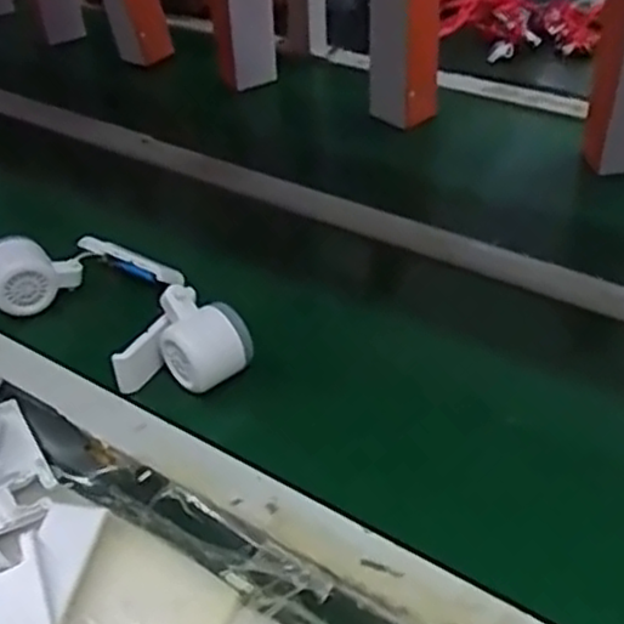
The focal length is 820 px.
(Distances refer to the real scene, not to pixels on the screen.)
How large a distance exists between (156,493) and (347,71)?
715 millimetres

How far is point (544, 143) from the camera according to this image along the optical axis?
1.05 m

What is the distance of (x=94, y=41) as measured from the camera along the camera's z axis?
1.30m

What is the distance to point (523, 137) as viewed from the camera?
1.06 m

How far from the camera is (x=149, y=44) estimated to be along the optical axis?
45.37 inches

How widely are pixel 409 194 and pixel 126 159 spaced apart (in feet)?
1.22

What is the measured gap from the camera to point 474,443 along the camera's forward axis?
2.629ft

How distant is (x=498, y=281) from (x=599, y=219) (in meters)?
0.18

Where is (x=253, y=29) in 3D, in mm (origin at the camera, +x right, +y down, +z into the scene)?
(-76, -362, 1075)

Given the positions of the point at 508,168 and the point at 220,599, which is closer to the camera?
the point at 220,599

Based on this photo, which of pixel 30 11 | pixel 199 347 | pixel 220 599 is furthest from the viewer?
pixel 30 11

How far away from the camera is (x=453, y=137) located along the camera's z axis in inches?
43.08

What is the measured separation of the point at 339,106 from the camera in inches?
43.72

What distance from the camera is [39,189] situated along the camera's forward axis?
1039 mm

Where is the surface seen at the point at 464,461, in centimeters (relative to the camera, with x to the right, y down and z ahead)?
(14.8, 14.6, 80.0)

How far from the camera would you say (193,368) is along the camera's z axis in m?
0.63

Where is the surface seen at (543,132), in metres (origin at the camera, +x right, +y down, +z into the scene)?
(0.290, -0.224, 1.050)

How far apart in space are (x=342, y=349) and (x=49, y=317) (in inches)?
11.30

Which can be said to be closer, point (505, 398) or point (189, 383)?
point (189, 383)

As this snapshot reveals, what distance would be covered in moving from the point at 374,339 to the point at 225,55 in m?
0.49

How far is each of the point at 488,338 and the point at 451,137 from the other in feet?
1.24

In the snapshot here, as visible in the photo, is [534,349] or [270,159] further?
[270,159]

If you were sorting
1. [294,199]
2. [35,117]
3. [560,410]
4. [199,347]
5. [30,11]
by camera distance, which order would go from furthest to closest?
1. [30,11]
2. [35,117]
3. [294,199]
4. [560,410]
5. [199,347]
